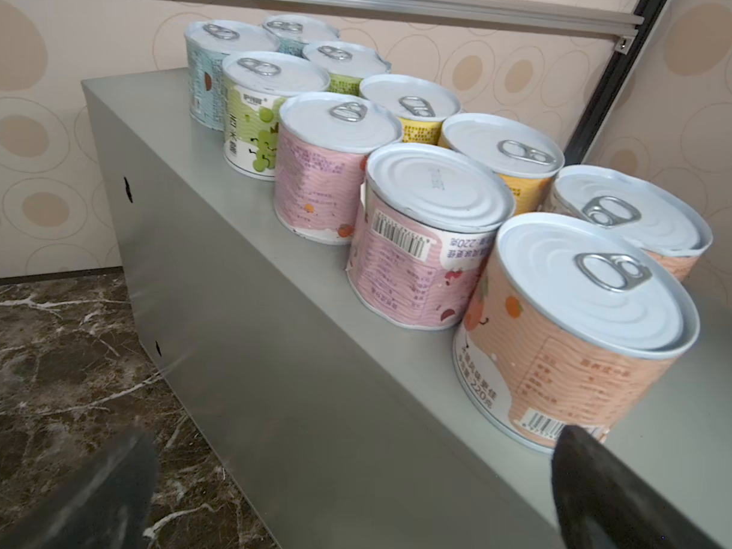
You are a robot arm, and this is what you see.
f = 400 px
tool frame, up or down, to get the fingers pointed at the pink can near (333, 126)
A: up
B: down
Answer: A: up
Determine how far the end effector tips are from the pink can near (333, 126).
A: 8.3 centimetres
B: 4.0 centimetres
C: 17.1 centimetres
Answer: C: 17.1 centimetres
